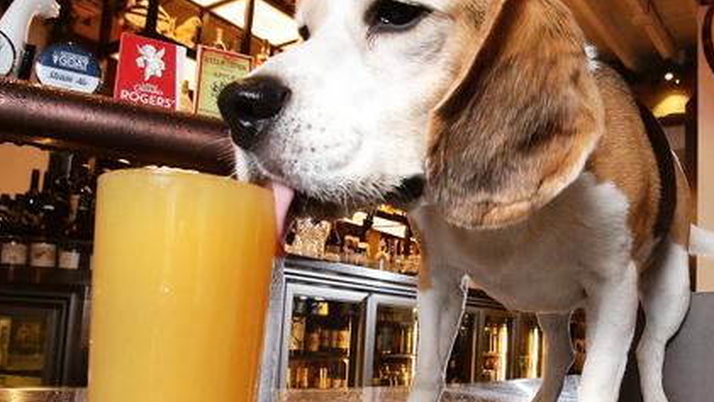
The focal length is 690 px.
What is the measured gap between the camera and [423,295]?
3.68 ft

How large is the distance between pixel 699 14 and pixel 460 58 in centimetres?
479

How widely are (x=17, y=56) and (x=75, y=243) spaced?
211cm

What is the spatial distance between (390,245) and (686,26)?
3072mm

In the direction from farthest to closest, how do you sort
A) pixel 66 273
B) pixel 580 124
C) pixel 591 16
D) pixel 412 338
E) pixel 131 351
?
pixel 591 16 > pixel 412 338 > pixel 66 273 > pixel 580 124 > pixel 131 351

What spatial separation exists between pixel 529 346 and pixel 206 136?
5.26 meters

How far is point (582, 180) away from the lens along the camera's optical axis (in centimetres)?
97

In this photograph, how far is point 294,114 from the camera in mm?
746

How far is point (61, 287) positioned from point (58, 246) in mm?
189

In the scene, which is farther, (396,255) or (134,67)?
(396,255)

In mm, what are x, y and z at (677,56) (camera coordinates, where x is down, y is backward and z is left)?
(-1285, -6085, -2859)

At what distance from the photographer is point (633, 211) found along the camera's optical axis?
41.0 inches

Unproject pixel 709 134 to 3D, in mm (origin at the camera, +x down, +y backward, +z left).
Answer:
(-468, -4795, -2495)

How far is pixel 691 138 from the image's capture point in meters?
5.29

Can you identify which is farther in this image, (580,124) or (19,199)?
(19,199)

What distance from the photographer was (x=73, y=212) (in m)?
3.40

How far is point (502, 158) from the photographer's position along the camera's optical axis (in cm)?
78

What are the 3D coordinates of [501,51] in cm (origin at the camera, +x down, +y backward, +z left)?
(-18, -83, -17)

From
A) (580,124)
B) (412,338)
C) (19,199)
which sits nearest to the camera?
(580,124)

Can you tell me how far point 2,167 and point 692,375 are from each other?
15.6ft

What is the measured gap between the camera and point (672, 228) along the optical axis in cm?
138

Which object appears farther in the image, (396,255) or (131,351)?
(396,255)

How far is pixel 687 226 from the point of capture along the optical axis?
1510 millimetres
